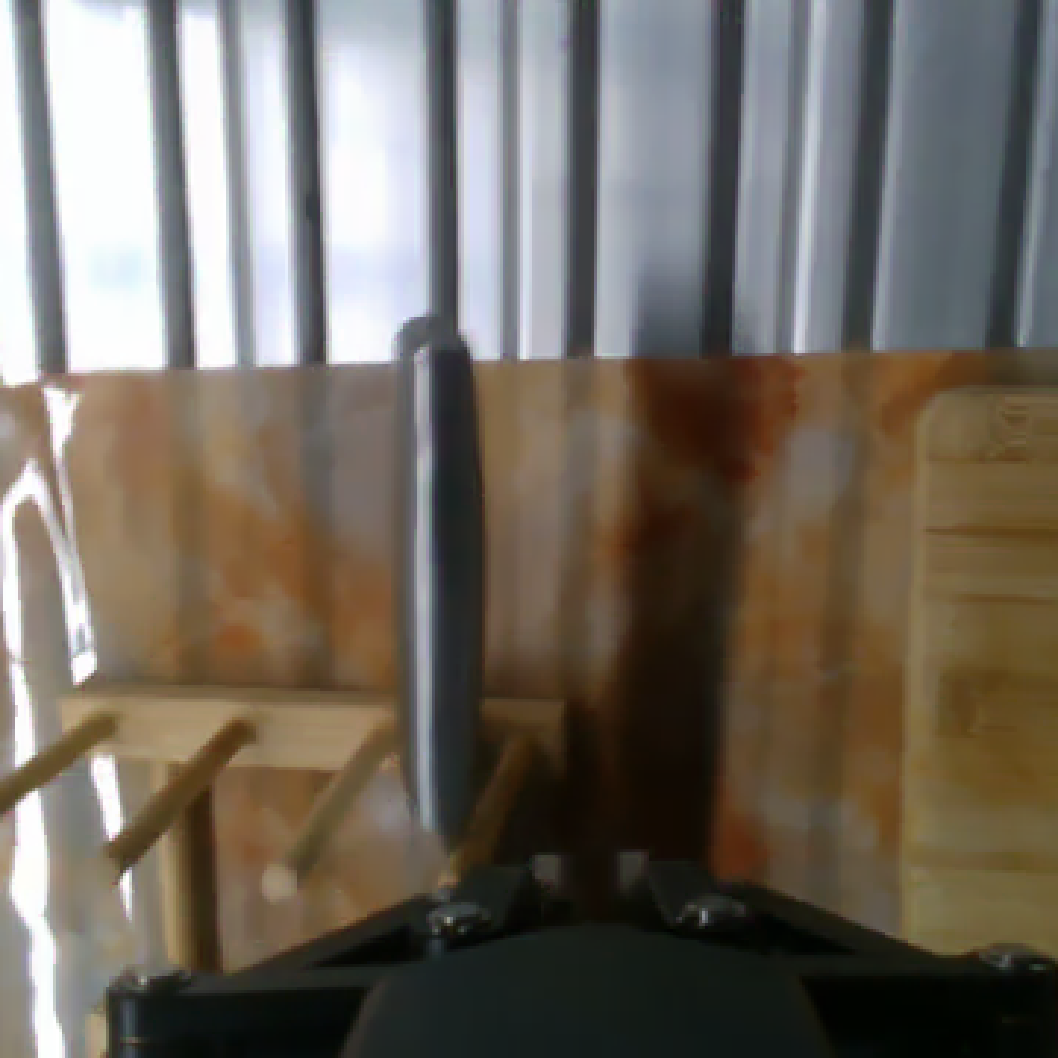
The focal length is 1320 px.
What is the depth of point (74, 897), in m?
0.441
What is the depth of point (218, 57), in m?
0.380
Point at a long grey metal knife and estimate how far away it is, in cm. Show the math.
Position in the image: (442, 495)
Opposite edges: (437, 321), (444, 835)
Span in the image = √((444 - 437)² + (835 - 321)²) = 514 px
Physical span ≈ 12.3 cm
Distance from the camera = focal length · physical span / span in the image = 1320 · 12.3 / 514 = 31.6 cm
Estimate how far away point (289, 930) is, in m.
0.435
